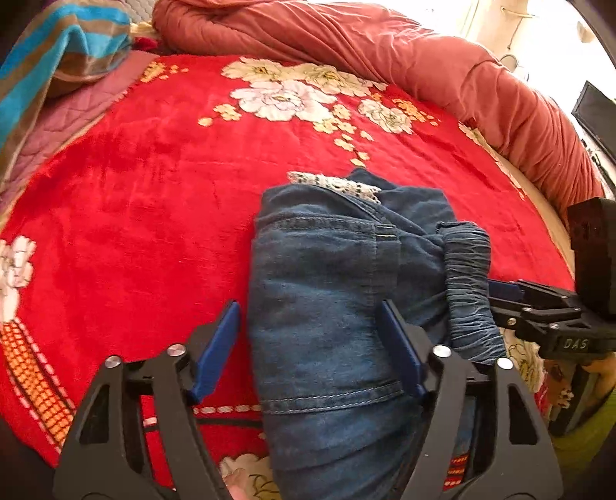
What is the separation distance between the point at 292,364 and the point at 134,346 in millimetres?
94

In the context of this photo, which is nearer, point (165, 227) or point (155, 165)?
point (165, 227)

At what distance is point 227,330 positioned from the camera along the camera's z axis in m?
0.094

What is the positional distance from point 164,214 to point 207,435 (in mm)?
153

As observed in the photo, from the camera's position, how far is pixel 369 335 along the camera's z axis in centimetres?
10.5

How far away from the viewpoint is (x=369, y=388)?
3.44 inches

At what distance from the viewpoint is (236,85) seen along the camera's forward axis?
31.1 centimetres

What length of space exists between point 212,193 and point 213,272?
0.237 feet

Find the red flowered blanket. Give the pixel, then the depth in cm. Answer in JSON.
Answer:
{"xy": [134, 192], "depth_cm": 16.4}

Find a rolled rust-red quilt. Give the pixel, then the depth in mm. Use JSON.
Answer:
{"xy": [385, 50], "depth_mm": 402}

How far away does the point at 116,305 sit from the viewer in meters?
0.109

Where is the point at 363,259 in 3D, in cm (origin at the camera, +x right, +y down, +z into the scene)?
(2.8, 0.7, 11.6)

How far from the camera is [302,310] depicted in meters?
0.104

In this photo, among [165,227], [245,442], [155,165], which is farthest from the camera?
[155,165]

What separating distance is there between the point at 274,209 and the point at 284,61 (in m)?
0.508

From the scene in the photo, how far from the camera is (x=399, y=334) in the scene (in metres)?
0.085

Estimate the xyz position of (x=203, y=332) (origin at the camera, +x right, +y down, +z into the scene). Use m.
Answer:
(-0.042, 0.034, 0.084)

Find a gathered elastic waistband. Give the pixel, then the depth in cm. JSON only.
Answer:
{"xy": [467, 285], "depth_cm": 11.1}

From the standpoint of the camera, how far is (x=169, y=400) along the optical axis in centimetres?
4.7

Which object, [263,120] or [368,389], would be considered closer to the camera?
[368,389]
